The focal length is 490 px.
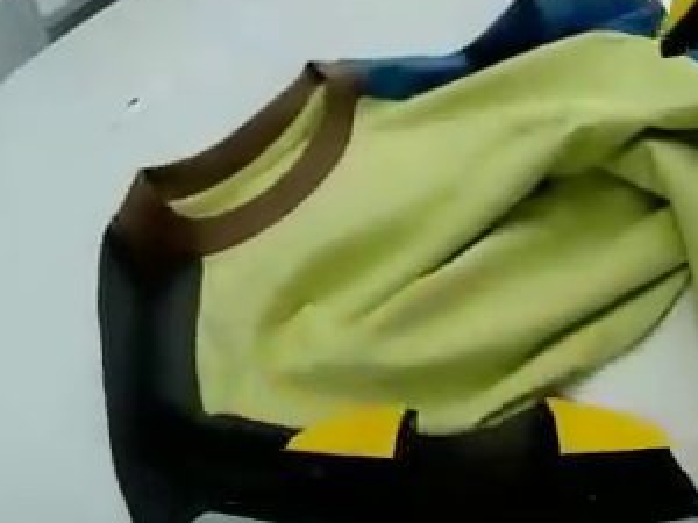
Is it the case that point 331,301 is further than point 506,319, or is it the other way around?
point 331,301

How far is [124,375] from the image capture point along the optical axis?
0.156 metres

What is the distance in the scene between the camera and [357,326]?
167 millimetres

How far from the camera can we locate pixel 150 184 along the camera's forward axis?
0.206m

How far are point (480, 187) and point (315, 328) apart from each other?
0.264 ft

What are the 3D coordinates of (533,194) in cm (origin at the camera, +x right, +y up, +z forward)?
(6.7, 2.4, 16.8)

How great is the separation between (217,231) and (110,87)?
0.318 metres

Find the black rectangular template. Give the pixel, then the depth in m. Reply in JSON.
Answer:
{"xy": [152, 398], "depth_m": 0.156}

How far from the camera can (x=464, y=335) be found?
145 millimetres

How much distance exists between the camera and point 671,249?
14.0 cm

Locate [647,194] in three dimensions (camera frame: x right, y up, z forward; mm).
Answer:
(108, 23, 155)

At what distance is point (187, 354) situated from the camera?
0.592 feet

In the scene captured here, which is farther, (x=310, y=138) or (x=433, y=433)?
(x=310, y=138)

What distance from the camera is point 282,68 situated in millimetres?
335

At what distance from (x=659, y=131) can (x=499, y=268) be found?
75 millimetres

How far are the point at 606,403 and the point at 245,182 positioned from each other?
187mm

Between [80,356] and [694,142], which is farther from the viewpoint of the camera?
[80,356]

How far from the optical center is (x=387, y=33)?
0.332m
